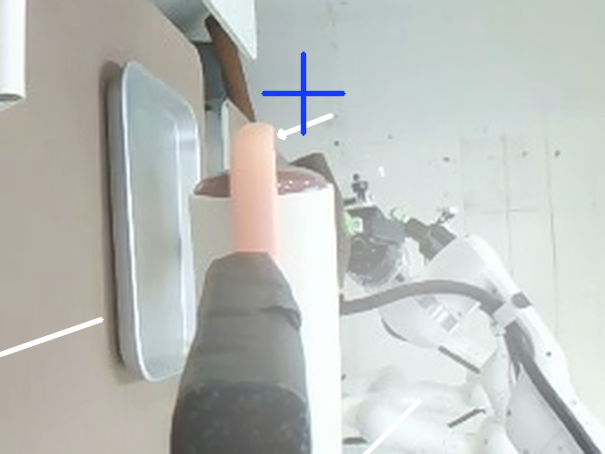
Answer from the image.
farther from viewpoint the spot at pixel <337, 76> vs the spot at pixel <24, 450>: the spot at pixel <337, 76>
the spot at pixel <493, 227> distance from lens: 12.3 ft
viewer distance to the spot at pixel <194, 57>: 4.2 ft
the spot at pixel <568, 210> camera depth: 12.1 ft
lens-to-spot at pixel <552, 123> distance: 12.1 ft
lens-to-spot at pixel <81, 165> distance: 2.7 ft
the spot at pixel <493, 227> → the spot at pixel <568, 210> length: 1.1 ft
